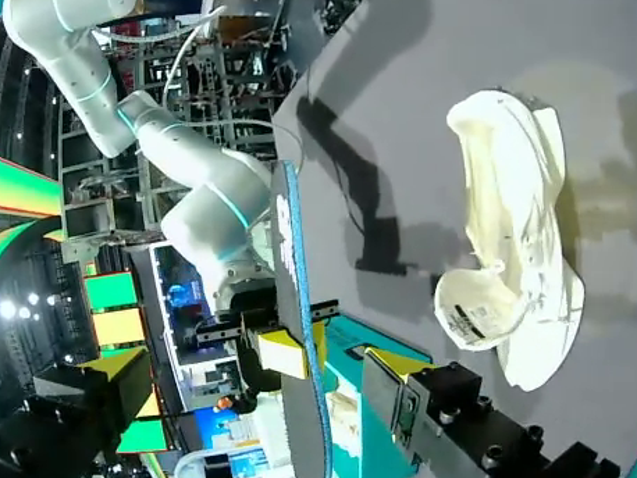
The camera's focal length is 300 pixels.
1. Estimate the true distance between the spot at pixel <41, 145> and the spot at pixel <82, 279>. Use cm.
337.9 centimeters
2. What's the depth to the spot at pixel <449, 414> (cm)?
6.1 centimeters
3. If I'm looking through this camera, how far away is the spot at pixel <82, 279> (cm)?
525.6 centimeters
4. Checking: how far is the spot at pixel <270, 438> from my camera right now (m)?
4.283 meters
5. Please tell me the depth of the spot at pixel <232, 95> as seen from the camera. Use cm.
227.6 centimeters
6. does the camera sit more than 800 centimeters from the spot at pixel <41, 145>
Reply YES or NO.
NO
